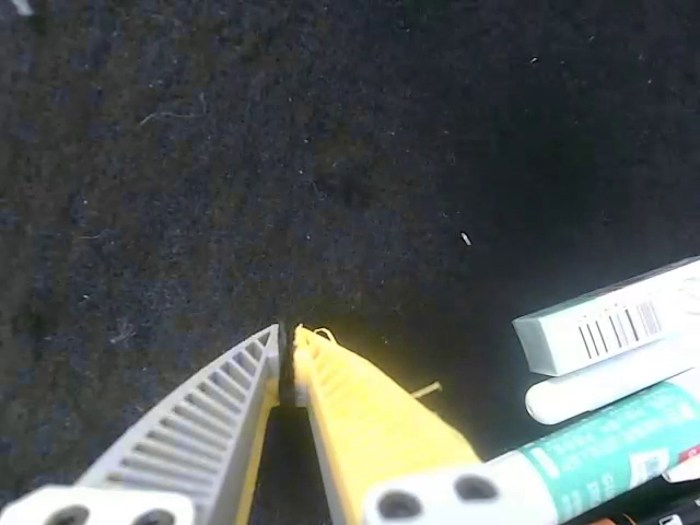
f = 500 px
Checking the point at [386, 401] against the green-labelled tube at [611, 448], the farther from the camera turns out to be the green-labelled tube at [611, 448].
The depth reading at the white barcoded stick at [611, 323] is 0.147 m.
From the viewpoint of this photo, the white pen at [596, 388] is 0.149 m away.
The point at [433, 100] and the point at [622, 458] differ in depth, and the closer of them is the point at [622, 458].
